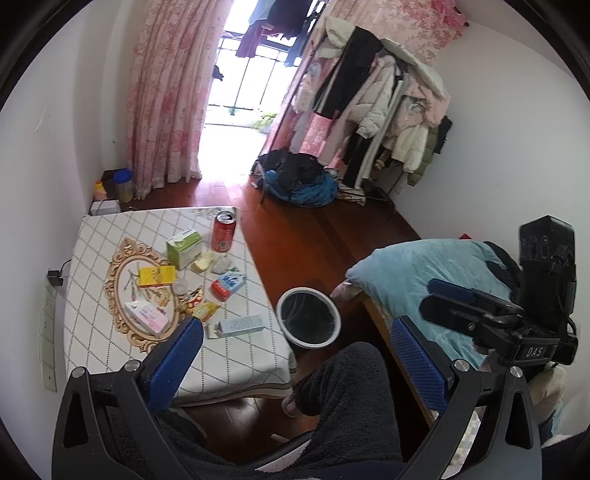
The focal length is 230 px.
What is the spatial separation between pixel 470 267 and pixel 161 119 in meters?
1.994

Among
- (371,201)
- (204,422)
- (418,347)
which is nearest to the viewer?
(418,347)

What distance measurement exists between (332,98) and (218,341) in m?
1.468

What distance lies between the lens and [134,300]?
0.446 meters

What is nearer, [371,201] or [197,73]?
[197,73]

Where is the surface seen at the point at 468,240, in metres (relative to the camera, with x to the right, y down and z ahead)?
(1.171, -0.072, 1.229)

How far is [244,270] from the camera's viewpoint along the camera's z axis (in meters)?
0.637

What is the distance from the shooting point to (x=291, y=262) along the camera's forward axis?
133.7 cm

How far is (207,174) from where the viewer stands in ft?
5.372

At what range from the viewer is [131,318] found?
1.362 ft

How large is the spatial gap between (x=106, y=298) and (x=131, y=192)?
1.073 m

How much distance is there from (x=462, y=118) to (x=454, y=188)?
712mm

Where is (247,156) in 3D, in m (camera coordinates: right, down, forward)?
(-0.488, -0.926, 2.062)

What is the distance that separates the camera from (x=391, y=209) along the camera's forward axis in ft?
7.616

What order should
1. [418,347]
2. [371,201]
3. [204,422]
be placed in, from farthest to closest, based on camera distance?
[371,201]
[204,422]
[418,347]

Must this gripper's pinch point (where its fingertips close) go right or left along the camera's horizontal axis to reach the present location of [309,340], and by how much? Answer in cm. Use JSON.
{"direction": "right", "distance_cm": 5.8}

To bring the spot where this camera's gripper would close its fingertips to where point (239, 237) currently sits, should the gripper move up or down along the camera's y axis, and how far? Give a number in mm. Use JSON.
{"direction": "up", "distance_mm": 78}

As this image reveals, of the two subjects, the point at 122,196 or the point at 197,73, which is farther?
the point at 122,196

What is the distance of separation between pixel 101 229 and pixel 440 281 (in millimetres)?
837

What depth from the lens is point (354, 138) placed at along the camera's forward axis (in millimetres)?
1670

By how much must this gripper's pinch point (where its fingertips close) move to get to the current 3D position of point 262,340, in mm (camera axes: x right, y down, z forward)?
(-83, 182, 385)

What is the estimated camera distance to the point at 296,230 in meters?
1.549

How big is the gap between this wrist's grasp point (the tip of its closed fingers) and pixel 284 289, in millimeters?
1072

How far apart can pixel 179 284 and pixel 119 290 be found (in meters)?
0.173

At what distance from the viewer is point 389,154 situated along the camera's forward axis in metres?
1.664

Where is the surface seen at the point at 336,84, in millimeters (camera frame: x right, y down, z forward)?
(249, -1056, 1146)

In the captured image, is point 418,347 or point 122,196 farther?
point 122,196
